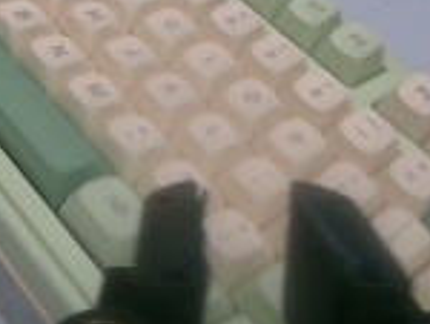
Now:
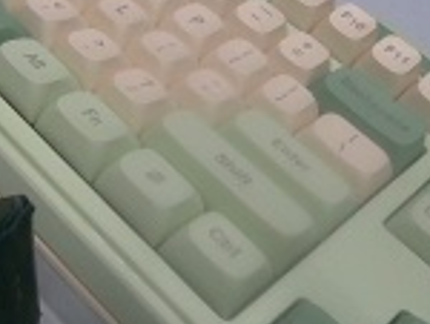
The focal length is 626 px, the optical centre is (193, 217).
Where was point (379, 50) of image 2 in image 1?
out of view
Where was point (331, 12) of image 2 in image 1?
out of view
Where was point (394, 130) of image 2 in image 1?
out of view
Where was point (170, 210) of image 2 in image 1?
out of view
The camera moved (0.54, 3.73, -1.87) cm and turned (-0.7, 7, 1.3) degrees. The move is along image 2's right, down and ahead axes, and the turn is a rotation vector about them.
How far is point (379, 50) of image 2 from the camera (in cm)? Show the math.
Match in image 1: out of view, so can't triangulate
Depth by eye ≈ 20.3 cm
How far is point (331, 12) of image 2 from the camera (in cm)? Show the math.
Match in image 1: out of view, so can't triangulate
Depth by eye ≈ 21.6 cm
